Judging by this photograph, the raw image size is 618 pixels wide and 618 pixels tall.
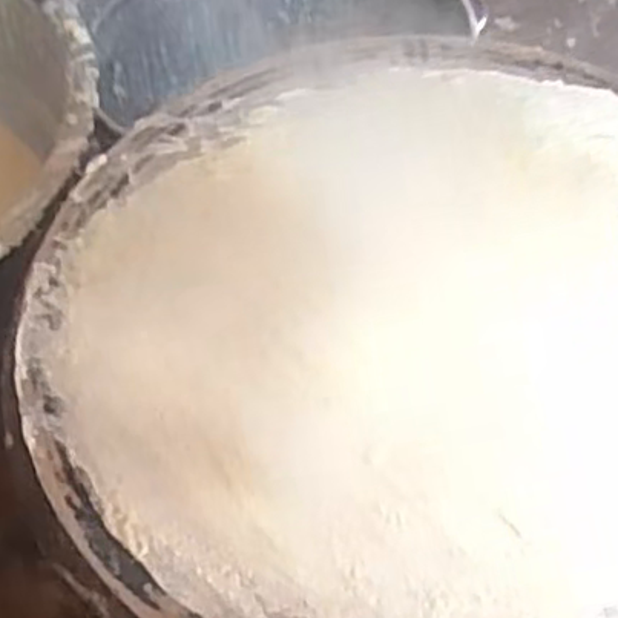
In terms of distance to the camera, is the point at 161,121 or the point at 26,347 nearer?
the point at 26,347

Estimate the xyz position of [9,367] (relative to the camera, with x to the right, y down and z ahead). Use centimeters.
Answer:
(-21.5, 4.6, 71.1)

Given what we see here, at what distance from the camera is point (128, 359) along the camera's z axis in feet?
2.27

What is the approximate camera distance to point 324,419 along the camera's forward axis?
0.64 m

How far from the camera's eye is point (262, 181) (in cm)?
79.9

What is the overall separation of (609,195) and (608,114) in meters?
0.11

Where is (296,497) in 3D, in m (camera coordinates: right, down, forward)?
(-0.008, 0.125, 0.609)

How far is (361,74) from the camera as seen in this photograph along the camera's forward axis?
859mm

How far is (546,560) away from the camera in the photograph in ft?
1.88

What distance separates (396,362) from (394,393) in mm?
25

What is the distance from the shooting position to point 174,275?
0.74m

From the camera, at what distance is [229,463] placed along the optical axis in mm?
630

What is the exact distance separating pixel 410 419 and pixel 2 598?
71.1cm

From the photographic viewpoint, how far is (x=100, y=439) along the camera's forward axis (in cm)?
65.3

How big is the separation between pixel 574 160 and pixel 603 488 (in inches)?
12.51

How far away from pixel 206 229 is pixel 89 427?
19.4 centimetres

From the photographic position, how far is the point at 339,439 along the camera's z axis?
63.2 centimetres

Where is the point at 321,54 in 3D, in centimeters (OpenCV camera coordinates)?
(1.5, -22.1, 87.9)

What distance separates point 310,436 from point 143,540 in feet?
0.42
